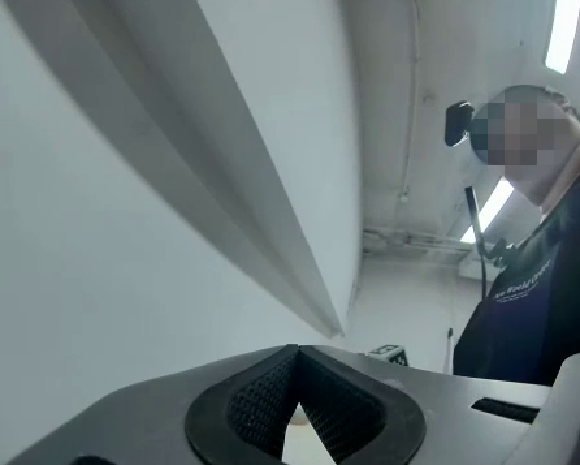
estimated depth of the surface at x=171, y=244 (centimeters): 39.5
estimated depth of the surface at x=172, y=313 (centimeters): 39.7
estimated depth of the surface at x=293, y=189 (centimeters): 55.1
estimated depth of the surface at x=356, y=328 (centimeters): 324.2
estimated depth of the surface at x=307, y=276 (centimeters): 101.2
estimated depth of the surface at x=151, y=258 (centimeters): 35.2
